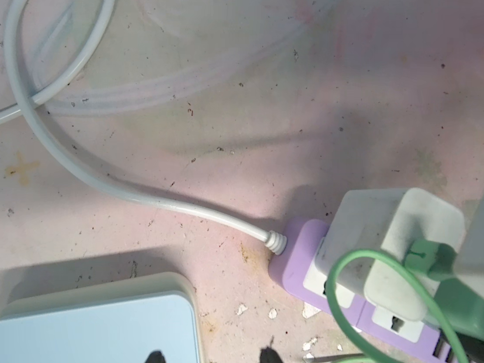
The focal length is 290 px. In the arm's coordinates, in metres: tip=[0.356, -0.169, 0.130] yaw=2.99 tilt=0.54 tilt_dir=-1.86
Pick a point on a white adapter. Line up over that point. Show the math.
White adapter: pixel (383, 219)
Spot straight below the gripper: (199, 273)
Offset right in the image ~ 0.084 m
Offset up in the image ~ 0.038 m
Image right, in the arm's axes = (cos(yaw), sin(yaw)) = (cos(2.99), sin(2.99)) = (-0.989, 0.151)
Image up, in the arm's axes = (-sin(yaw), cos(yaw)) = (-0.151, -0.989)
Move = offset right * image right + offset up * image up = 0.084 * (-0.989, 0.151) + 0.038 * (-0.151, -0.989) = (-0.089, -0.025) m
New position = tip + move = (0.356, -0.169) + (-0.089, -0.025) = (0.267, -0.194) m
Distance to move = sqrt((-0.089)**2 + (-0.025)**2) = 0.092 m
Lined up already (within 0.02 m)? 0.092 >= 0.02, so no
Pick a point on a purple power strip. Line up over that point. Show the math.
Purple power strip: pixel (289, 266)
Spot straight below the gripper: (199, 273)
Offset right in the image ~ 0.055 m
Offset up in the image ~ 0.009 m
Image right, in the arm's axes = (cos(yaw), sin(yaw)) = (cos(2.99), sin(2.99)) = (-0.989, 0.151)
Image up, in the arm's axes = (-sin(yaw), cos(yaw)) = (-0.151, -0.989)
Move = offset right * image right + offset up * image up = 0.055 * (-0.989, 0.151) + 0.009 * (-0.151, -0.989) = (-0.056, -0.001) m
New position = tip + move = (0.356, -0.169) + (-0.056, -0.001) = (0.300, -0.170) m
Distance to move = sqrt((-0.056)**2 + (-0.001)**2) = 0.056 m
Lined up already (within 0.02 m)? 0.056 >= 0.02, so no
